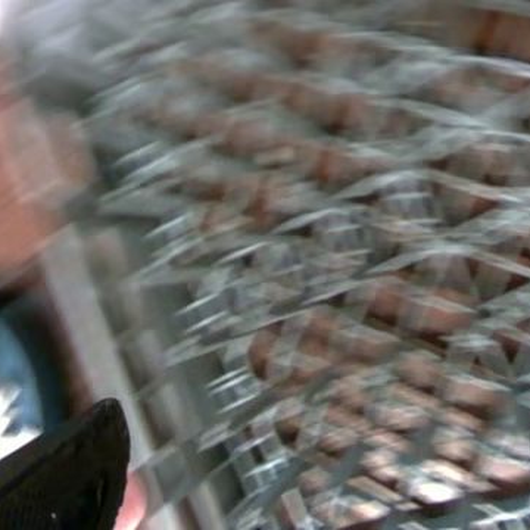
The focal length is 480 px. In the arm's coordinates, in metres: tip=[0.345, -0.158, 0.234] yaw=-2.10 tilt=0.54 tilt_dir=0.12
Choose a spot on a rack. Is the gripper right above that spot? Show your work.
Rack: at (417, 296)
Going straight down, the gripper lands at: (447, 313)
Error right in the image ≈ -0.019 m
Error up in the image ≈ 0.011 m
Image right, in the arm's axes = (cos(yaw), sin(yaw)) = (cos(-2.10), sin(-2.10)) = (-0.505, -0.863)
Image up, in the arm's axes = (-sin(yaw), cos(yaw)) = (0.863, -0.505)
Move = error right · image right + error up · image up = -0.019 · (-0.505, -0.863) + 0.011 · (0.863, -0.505) = (0.019, 0.011) m
Target = tip + move = (0.345, -0.158) + (0.019, 0.011) = (0.364, -0.147) m
Distance to move = √(0.019² + 0.011²) = 0.022 m
Lined up (within 0.02 m)? 0.022 ≥ 0.02, so no
